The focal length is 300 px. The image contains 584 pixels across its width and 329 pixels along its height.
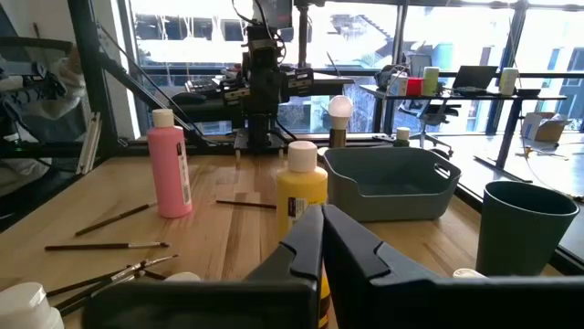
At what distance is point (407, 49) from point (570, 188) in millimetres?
2100

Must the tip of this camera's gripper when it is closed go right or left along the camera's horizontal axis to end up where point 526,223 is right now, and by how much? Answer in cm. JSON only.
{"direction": "right", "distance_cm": 21.2}

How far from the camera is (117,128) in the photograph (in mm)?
717

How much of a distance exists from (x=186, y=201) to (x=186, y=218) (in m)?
0.027

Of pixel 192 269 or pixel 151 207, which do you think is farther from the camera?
pixel 151 207

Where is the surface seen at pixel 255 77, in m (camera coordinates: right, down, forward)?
(-0.079, -0.162, 0.553)

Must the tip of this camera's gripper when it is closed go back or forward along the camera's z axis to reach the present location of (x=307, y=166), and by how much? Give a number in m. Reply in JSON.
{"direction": "forward", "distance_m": 0.162}

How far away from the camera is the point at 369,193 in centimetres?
54.3

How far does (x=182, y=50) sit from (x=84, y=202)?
10.889 ft

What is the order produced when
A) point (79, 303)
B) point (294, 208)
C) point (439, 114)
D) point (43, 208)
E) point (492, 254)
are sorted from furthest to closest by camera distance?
point (439, 114) > point (43, 208) > point (492, 254) > point (79, 303) > point (294, 208)

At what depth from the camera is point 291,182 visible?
0.268 m

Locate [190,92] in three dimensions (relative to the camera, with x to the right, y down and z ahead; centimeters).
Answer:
(-38.8, -25.5, 106.0)

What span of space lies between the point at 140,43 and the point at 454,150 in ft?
12.361

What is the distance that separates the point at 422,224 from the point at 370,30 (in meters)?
3.405

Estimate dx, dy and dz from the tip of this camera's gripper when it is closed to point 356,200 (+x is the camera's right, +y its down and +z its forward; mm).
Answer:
(75, 35, 324)

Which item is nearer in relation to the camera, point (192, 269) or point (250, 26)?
point (192, 269)

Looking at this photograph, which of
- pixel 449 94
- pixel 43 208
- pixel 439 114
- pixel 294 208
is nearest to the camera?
pixel 294 208

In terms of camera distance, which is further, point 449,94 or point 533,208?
point 449,94

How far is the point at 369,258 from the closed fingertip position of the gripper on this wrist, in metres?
0.043

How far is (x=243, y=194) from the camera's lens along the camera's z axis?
541 millimetres

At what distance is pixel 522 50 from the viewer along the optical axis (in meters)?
3.563

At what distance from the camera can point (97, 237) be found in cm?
40.4

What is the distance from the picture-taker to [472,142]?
3.555 m

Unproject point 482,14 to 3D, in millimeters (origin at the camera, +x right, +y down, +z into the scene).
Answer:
(2112, -1714, 3354)

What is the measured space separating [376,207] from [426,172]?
0.531ft

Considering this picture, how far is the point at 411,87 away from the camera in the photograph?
7.559 ft

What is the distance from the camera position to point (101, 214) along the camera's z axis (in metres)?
0.460
